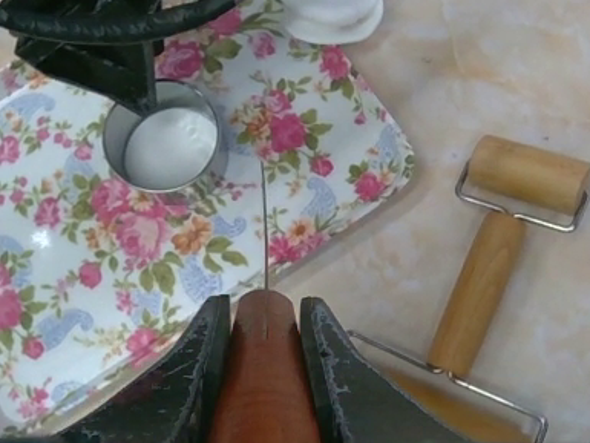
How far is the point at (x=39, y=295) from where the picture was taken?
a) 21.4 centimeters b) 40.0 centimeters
b) 40.0 centimeters
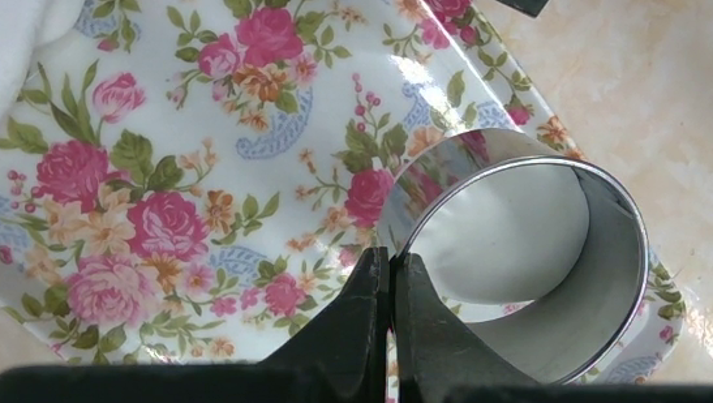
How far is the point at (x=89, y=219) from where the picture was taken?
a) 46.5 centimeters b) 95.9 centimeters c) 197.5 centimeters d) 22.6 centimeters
d) 22.6 centimeters
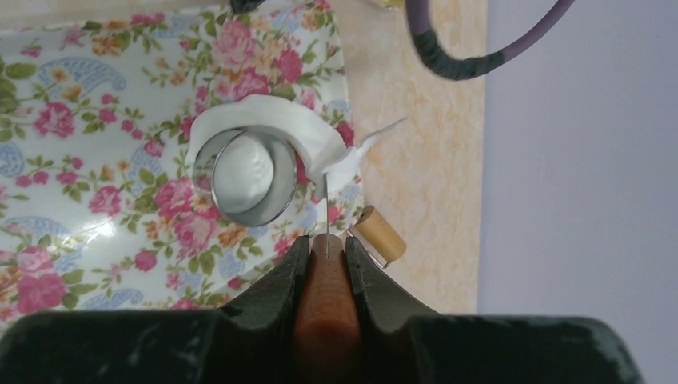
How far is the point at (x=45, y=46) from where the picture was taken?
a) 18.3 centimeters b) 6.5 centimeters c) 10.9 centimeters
a) 18.3 centimeters
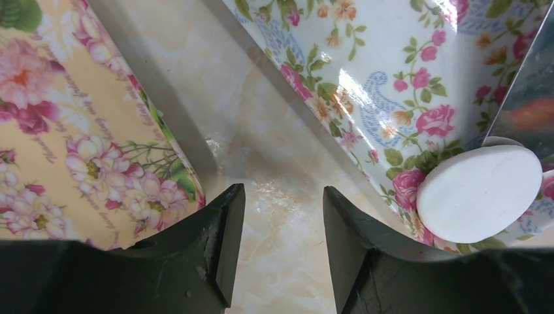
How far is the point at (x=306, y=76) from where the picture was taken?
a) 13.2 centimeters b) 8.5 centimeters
a) 13.2 centimeters
